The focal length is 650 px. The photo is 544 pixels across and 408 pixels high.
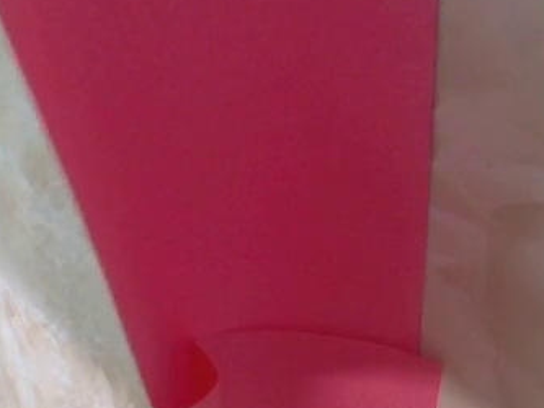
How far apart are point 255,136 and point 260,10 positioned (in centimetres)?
2.0

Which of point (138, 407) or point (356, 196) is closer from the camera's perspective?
point (356, 196)

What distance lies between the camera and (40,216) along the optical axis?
21.9 cm

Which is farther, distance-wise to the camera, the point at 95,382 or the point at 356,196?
the point at 95,382

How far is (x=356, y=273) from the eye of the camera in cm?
10.7

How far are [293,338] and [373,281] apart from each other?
0.021 m

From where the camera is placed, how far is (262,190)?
0.376 ft

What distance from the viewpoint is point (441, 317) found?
99 mm

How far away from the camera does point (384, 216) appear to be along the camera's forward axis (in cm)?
10.2

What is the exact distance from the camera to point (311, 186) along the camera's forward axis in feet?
0.357

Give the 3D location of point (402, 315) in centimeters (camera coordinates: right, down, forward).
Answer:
(2.1, 1.8, 10.4)

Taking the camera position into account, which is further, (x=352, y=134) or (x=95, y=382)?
(x=95, y=382)

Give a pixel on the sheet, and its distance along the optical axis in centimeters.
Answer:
(236, 97), 11.3 centimeters

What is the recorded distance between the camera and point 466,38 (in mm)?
89

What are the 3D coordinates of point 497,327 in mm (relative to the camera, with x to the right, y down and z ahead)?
(32, 18, 92)

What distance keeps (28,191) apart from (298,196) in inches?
5.64

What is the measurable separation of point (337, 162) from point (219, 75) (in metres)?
0.026

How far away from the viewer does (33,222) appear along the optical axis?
8.82 inches
